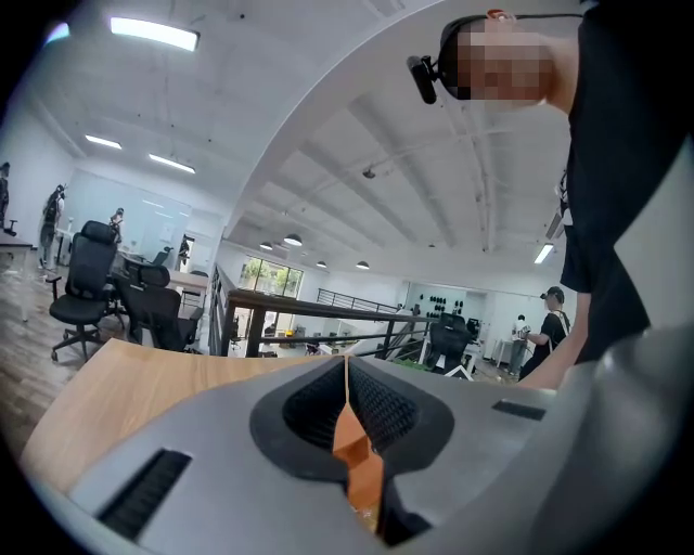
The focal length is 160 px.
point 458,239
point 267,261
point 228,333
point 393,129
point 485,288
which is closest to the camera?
point 228,333

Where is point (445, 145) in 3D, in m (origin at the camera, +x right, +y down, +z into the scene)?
(1.584, -2.127, 1.978)

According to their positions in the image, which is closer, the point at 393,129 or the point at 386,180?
the point at 393,129

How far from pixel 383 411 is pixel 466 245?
21.809 feet

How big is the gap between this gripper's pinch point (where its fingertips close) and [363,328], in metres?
6.541

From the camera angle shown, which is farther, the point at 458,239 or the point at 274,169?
the point at 458,239

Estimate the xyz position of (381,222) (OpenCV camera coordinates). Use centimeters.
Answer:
(116.7, -186.2, 533.6)

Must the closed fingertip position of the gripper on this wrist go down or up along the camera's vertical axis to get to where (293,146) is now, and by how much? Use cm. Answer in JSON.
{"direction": "up", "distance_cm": 115.0}

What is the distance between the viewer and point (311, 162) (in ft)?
10.346

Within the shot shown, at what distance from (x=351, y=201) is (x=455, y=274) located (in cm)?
429.3

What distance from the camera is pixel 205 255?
3.928m

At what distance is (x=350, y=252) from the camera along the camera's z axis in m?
7.165

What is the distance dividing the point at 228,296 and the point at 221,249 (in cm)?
654.1

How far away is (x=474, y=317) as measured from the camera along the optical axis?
4.986 metres

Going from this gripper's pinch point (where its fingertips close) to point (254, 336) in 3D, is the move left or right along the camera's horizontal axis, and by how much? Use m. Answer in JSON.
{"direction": "left", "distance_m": 0.508}

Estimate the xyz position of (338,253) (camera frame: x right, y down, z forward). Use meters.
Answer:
(-0.345, -1.075, 7.129)

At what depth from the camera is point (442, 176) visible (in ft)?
8.733

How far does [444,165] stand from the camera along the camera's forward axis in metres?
2.387

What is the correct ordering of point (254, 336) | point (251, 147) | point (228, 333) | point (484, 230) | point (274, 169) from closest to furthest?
point (228, 333), point (254, 336), point (274, 169), point (251, 147), point (484, 230)

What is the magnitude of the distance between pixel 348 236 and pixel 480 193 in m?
4.837

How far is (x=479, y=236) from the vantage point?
13.627 feet

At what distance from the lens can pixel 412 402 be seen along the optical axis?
0.195 ft

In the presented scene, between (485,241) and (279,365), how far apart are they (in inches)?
219.05

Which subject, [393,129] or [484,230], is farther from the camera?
[484,230]

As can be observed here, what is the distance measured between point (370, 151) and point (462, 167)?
172.2 centimetres

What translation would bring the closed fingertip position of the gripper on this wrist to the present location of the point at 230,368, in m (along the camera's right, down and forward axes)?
(-0.456, 0.297, 0.397)

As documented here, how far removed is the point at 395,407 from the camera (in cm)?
6.5
